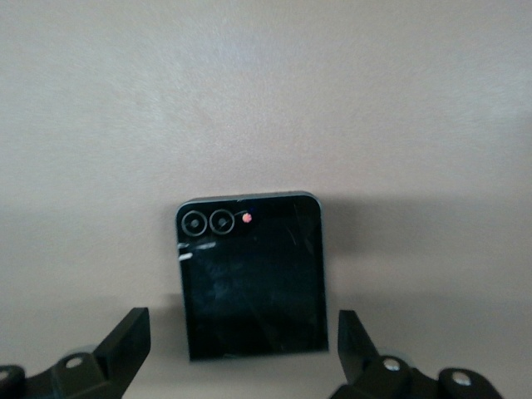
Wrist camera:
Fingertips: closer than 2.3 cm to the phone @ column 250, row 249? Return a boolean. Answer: False
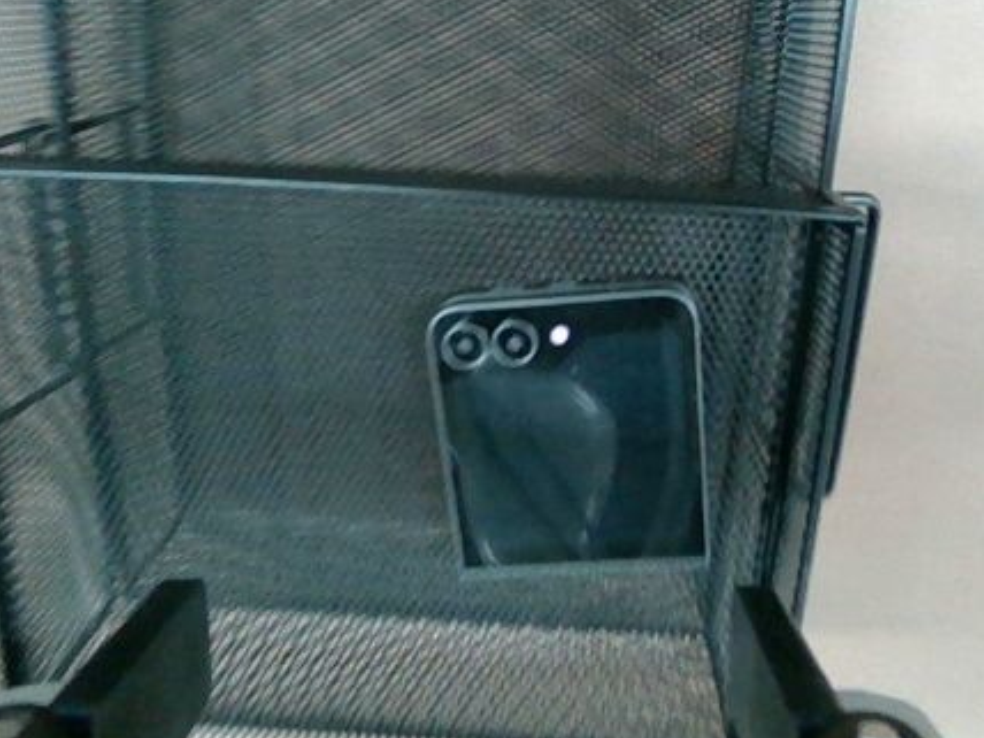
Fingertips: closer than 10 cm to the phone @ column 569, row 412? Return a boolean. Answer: True
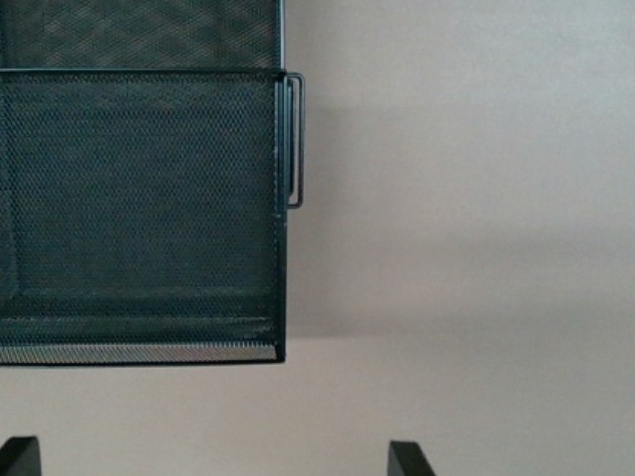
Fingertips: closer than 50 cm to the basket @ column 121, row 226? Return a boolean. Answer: True
